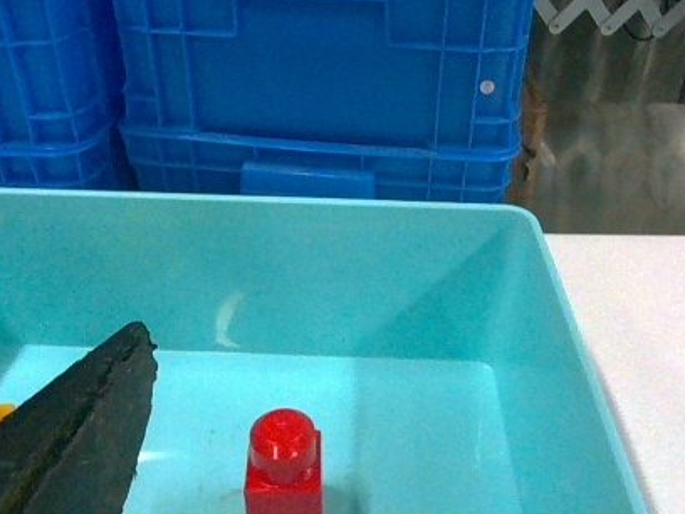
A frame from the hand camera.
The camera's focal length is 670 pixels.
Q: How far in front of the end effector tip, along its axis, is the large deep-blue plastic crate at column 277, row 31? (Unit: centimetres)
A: 39.8
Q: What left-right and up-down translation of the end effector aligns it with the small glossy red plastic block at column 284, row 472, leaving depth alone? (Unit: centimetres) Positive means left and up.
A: [4.6, -15.9]
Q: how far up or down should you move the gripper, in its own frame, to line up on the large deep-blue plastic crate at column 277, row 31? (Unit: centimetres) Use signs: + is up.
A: -6.7
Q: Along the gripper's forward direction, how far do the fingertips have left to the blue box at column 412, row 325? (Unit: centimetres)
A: 21.4
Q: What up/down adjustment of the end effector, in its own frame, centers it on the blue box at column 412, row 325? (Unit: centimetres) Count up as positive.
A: -17.9
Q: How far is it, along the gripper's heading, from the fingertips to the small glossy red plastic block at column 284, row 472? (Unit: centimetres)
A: 10.0
